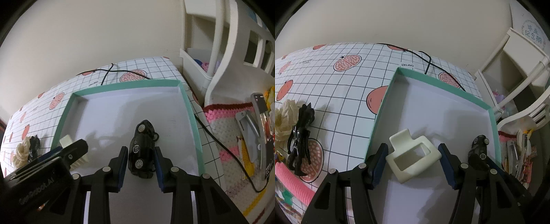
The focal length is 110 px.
Depth comparison of the black toy car located at <143, 148> and the teal-rimmed box located at <127, 85>: the farther is the teal-rimmed box.
Comparing the spot at pixel <194, 149> with the spot at pixel <118, 102>, the nearer to the camera is the spot at pixel <194, 149>.
Along the camera's viewing axis, the spot at pixel <187, 114> is fifteen centimetres out.
Along the camera's viewing axis, the crochet mat located at <223, 131> is fifteen centimetres out.
The camera sees the spot at pixel <118, 128> at a depth of seventeen centimetres.
